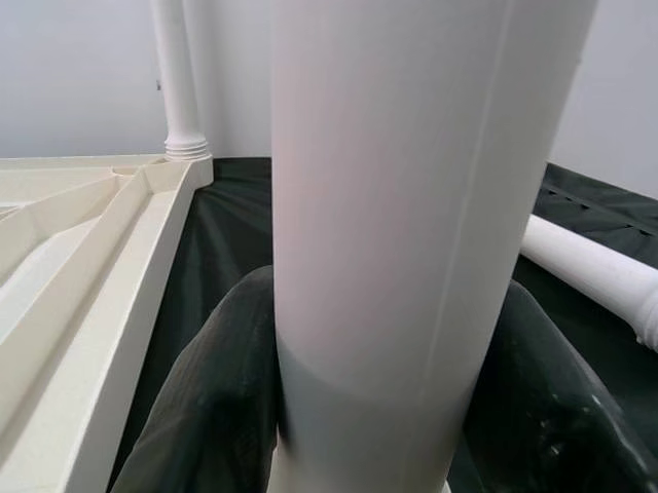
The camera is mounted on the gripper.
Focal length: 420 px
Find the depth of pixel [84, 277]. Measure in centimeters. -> The camera is 29.4 centimeters from pixel [84, 277].
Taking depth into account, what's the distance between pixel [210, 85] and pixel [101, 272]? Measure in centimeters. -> I get 32.9 centimeters.
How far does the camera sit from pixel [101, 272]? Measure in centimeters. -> Roughly 31.2 centimeters from the viewpoint.
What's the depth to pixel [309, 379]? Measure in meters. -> Pixel [309, 379] sits about 0.062 meters away.
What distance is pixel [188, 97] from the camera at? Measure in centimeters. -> About 53.0 centimeters.
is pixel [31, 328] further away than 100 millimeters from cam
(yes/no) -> Yes
